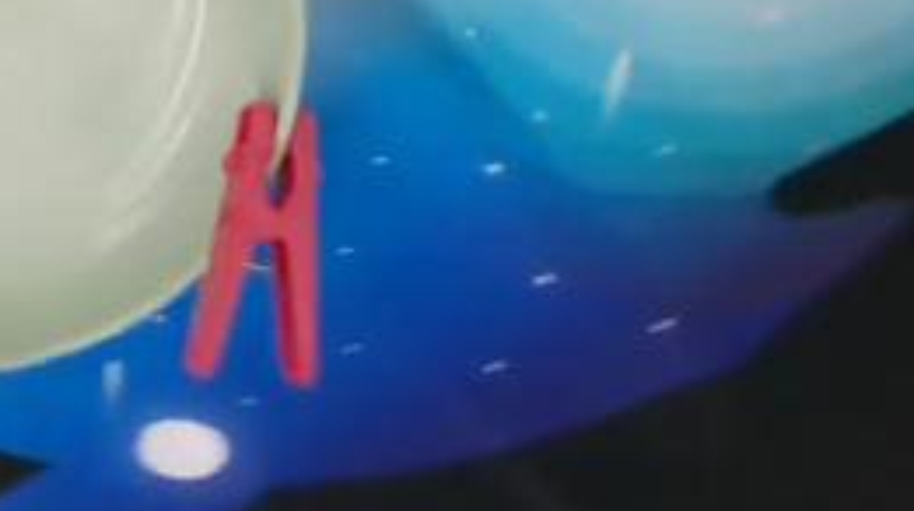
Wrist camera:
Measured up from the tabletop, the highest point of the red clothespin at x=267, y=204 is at forty-five millimetres.
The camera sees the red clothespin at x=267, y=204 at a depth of three hundred twenty-one millimetres.
